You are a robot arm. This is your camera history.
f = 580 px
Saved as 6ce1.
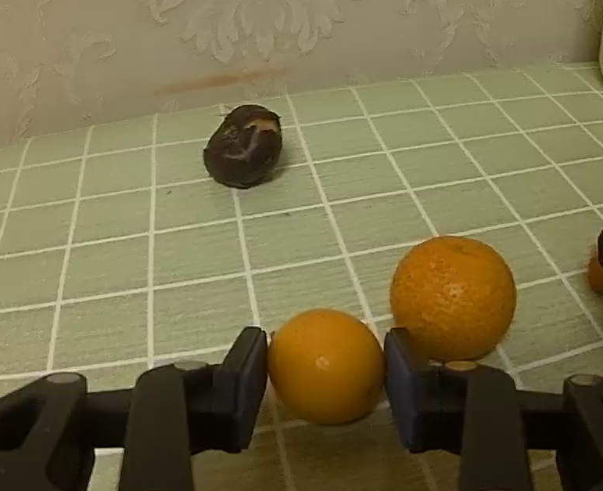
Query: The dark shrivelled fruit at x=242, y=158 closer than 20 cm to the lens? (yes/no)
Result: No
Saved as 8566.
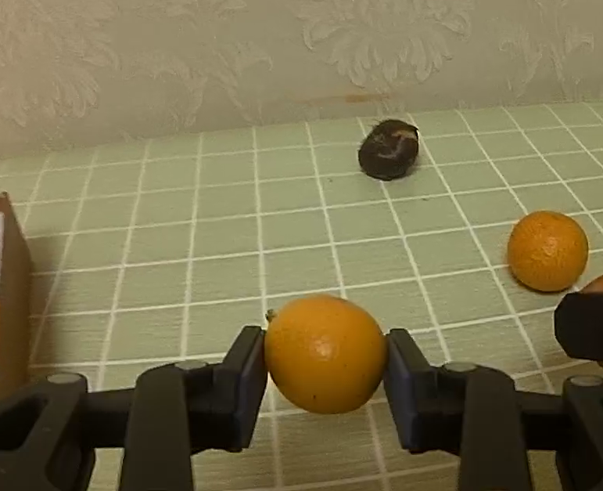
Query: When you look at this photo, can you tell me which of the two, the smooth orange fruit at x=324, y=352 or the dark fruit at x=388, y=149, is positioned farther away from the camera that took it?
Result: The dark fruit
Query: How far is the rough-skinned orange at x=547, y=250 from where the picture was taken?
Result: Roughly 24.9 cm
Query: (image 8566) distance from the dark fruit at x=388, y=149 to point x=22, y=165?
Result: Roughly 26.1 cm
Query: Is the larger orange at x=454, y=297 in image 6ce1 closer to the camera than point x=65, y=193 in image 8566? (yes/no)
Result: Yes
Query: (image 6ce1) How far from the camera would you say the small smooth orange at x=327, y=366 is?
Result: Roughly 13.7 cm
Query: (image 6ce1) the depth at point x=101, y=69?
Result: Roughly 32.2 cm
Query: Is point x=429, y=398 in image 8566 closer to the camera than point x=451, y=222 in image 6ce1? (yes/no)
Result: Yes
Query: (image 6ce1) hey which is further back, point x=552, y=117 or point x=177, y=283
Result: Point x=552, y=117
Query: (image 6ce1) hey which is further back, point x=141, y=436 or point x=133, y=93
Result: Point x=133, y=93
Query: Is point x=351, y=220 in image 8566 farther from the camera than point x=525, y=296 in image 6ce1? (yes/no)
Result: Yes
